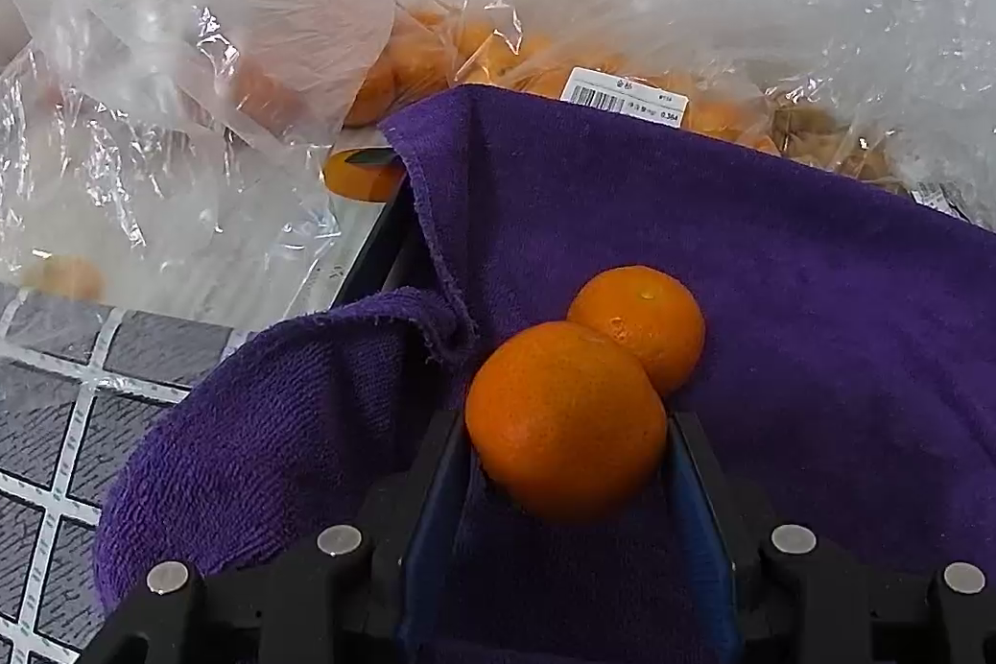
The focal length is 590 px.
Prompt: If the purple towel located at (875, 332) were dragged vertically to the bottom of the photo, would the bottom-right quarter contain it?
A: no
B: yes
Response: B

Prompt: Suppose the image is mirrored so that its top and bottom trade places. Is the purple towel located at (875, 332) then on the right or left side?
A: right
B: left
Response: A

